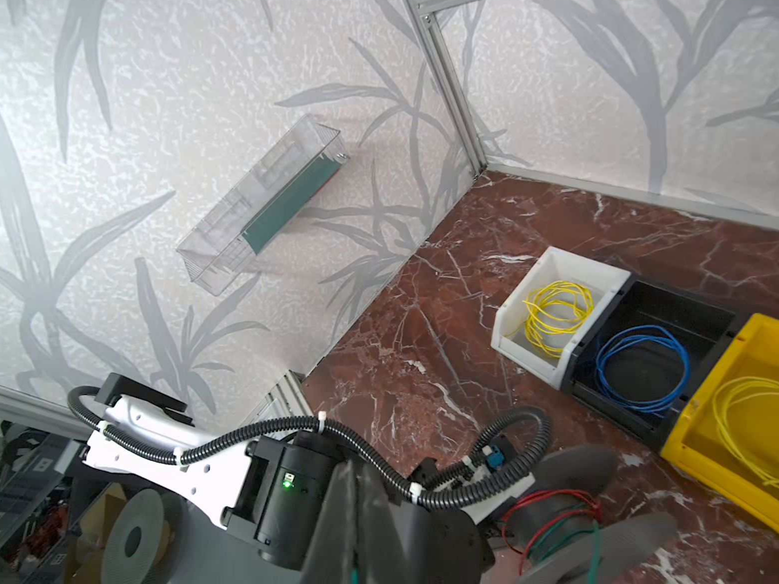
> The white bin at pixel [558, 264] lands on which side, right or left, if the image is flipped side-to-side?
Left
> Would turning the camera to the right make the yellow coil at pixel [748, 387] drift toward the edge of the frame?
No
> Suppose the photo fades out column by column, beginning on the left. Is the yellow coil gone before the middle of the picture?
No
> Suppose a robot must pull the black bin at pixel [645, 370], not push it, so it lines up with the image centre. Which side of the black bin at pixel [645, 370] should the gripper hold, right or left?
Left
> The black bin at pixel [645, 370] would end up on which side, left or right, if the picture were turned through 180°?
Left
